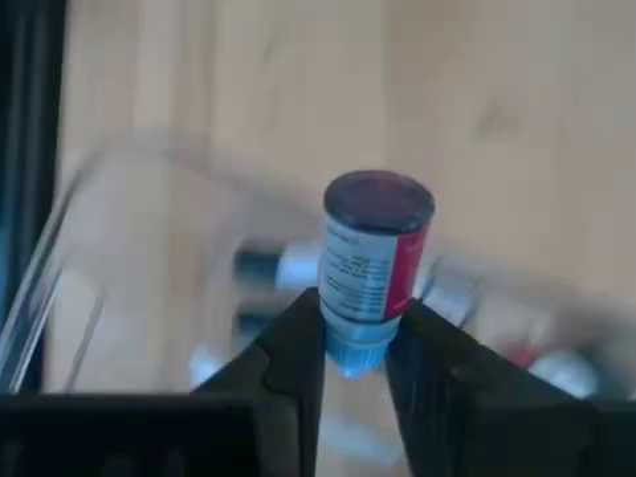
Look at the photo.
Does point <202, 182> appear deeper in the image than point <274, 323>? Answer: yep
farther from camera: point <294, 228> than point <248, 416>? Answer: yep
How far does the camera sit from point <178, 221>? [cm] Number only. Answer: 23.3
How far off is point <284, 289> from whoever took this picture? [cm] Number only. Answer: 22.3
